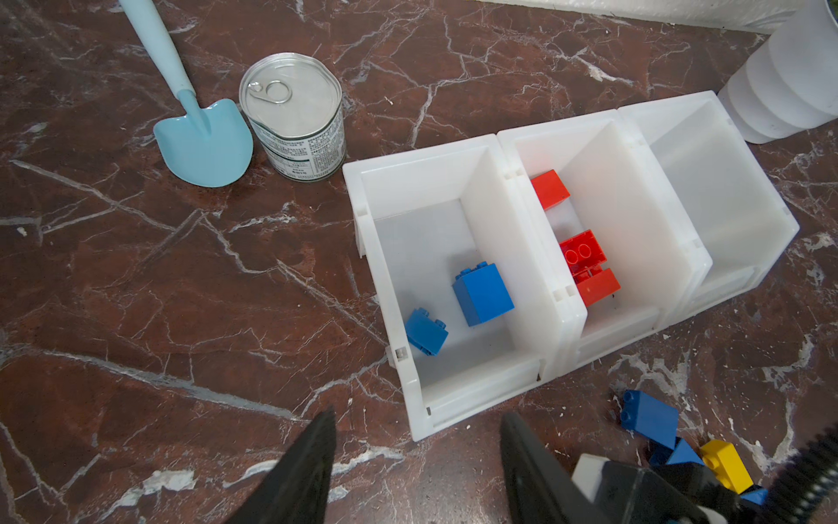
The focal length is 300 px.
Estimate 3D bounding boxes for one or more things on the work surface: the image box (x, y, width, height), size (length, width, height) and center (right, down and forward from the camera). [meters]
metal tin can: [239, 52, 107, 130], [0.079, 0.074, 0.061], [-0.105, -0.112, 0.258] m

